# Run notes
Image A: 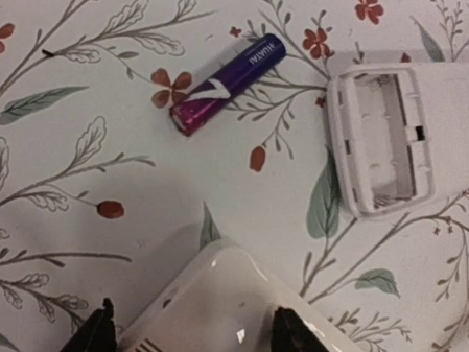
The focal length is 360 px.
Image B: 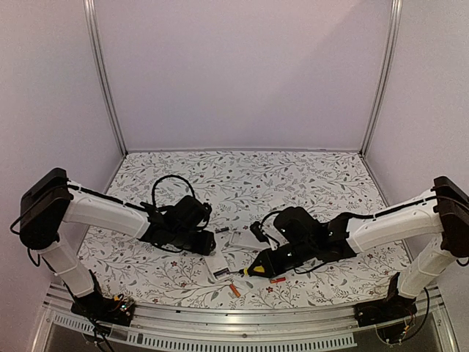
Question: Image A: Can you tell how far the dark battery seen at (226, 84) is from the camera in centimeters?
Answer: 10.3 centimetres

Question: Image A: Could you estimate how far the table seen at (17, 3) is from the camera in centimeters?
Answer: 9.2 centimetres

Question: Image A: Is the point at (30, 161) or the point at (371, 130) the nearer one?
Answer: The point at (30, 161)

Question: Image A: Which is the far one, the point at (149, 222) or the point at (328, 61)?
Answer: The point at (328, 61)

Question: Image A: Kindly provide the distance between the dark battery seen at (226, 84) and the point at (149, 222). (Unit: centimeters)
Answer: 4.8 centimetres

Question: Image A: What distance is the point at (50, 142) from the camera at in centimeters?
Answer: 9.6 centimetres

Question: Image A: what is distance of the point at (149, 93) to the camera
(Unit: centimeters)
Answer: 10.6 centimetres

